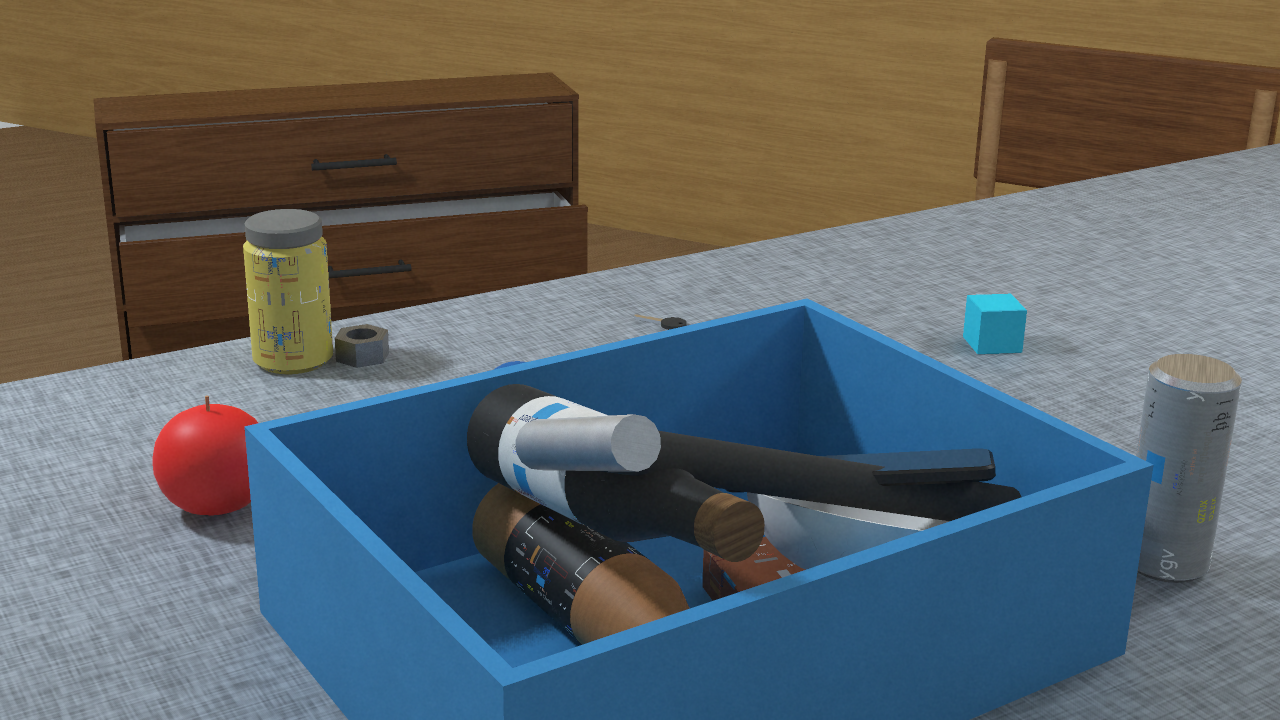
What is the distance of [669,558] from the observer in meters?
1.01

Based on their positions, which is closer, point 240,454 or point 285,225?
point 240,454

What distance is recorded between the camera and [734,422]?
1.10 meters

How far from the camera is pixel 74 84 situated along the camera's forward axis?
5017 mm

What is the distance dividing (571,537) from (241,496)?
0.822 feet

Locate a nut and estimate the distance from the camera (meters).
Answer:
(362, 345), 1.291 meters

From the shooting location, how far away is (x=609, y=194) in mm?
4275

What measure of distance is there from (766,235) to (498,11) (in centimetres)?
91.8

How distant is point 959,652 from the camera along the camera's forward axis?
843 mm

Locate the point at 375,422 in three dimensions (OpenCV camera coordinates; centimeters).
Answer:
(-15.3, 3.6, 94.4)

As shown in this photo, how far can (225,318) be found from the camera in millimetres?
2545

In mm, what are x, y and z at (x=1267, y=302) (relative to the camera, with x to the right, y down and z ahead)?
(565, -52, 1466)

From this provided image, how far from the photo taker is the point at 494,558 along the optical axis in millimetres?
963

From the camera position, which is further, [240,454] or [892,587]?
[240,454]

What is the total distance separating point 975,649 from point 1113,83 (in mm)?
1686

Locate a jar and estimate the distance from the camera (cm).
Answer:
(288,291), 124.9 cm

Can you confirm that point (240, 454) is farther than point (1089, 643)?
Yes

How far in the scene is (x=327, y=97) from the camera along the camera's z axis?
2558 mm

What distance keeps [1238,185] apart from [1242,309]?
0.41m
